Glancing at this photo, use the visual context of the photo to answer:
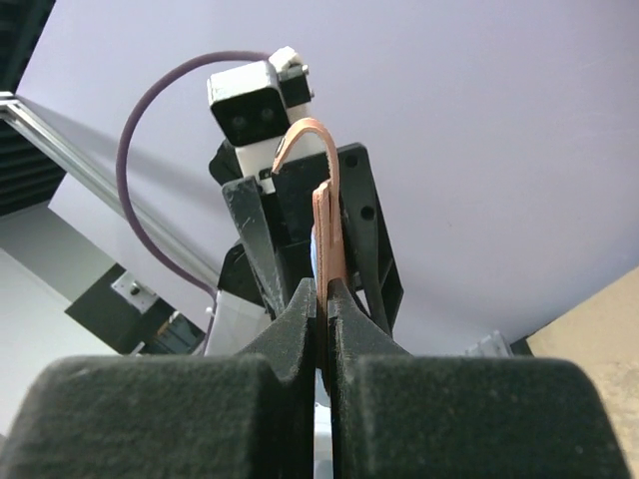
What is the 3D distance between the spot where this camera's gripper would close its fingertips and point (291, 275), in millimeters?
85

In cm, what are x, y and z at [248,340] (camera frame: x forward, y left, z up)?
(40.9, 8.1, -10.0)

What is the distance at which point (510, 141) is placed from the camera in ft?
1.907

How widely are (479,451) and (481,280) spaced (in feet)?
2.308

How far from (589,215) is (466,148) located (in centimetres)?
21.9

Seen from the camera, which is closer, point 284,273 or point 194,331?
point 284,273

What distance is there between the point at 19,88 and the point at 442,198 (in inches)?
29.73

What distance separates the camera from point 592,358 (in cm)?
53.3

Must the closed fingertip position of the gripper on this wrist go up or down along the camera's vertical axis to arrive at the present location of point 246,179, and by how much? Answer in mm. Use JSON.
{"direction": "up", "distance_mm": 55}

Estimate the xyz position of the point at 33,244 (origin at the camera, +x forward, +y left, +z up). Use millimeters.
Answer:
(2877, 2176, -1)

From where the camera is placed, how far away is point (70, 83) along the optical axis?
0.658 m

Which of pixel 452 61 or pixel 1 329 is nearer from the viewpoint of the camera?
pixel 452 61

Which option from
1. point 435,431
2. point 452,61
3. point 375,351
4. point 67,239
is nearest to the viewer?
point 435,431

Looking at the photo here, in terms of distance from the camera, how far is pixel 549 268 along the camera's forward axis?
2.128ft

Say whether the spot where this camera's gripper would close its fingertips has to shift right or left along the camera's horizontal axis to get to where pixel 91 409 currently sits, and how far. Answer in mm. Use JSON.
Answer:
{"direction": "left", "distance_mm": 18}

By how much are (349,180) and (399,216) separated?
44.3 centimetres

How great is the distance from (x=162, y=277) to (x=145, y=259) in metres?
0.062

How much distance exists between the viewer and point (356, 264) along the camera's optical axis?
22.1 centimetres

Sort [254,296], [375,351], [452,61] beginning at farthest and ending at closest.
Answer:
[452,61] > [254,296] > [375,351]

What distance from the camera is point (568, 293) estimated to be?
660 millimetres

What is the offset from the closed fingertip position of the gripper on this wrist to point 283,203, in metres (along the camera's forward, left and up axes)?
(0.087, 0.025, 0.041)

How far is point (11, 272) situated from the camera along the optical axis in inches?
105.41

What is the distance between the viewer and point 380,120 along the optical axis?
60.1 cm

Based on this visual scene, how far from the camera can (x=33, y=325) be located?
2.557 meters

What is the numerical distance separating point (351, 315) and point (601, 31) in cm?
61.6

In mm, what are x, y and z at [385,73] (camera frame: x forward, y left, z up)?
(569, -87, 250)
